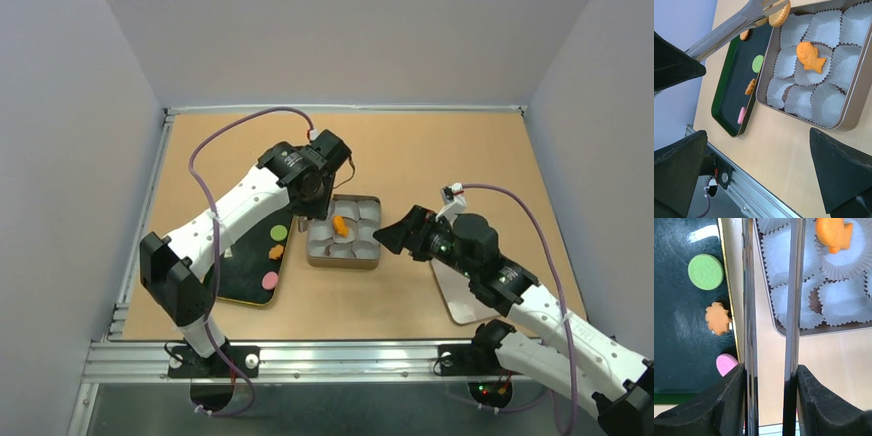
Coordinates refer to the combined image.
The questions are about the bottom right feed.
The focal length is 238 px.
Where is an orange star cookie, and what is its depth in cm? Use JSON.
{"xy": [716, 318], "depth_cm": 30.7}
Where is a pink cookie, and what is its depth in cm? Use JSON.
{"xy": [726, 364], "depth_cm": 33.9}
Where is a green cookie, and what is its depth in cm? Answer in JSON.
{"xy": [705, 271], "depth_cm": 28.9}
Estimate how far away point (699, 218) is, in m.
0.272
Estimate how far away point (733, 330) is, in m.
0.327
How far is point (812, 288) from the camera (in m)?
0.279
